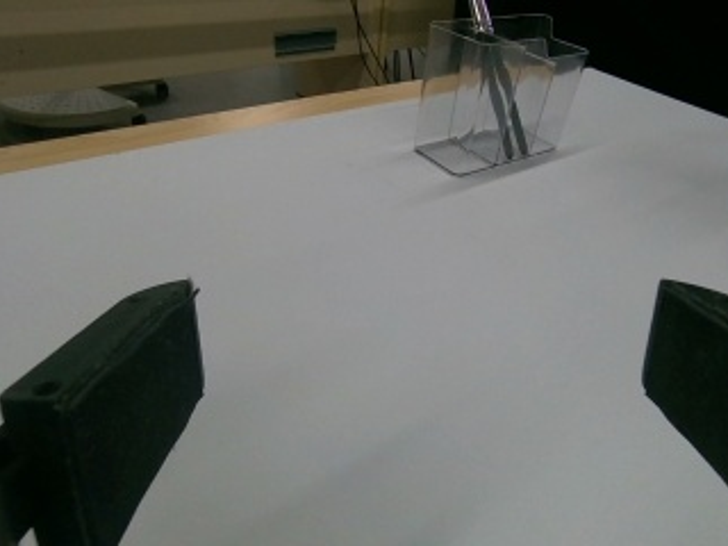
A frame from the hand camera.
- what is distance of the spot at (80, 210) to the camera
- 32.2 centimetres or so.
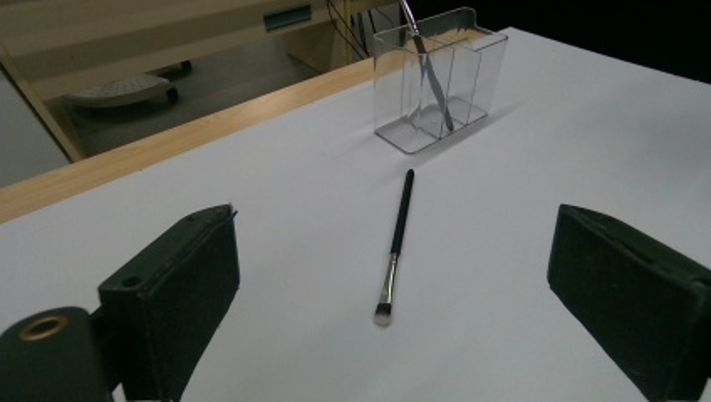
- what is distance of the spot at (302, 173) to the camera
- 34.4 centimetres or so.
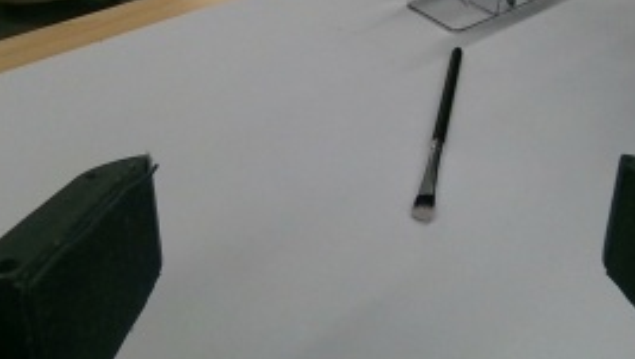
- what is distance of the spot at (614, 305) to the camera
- 21.3 centimetres or so.
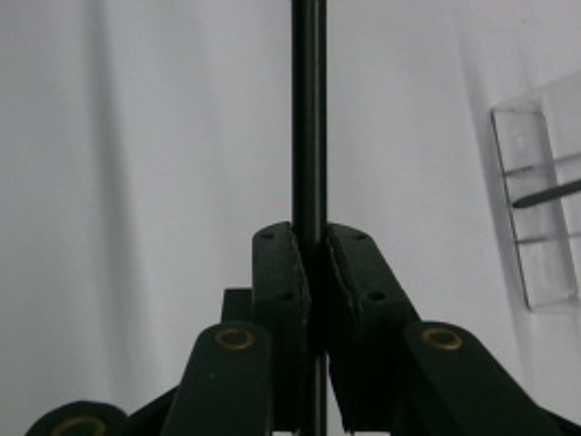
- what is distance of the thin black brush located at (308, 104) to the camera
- 8.4 centimetres or so.
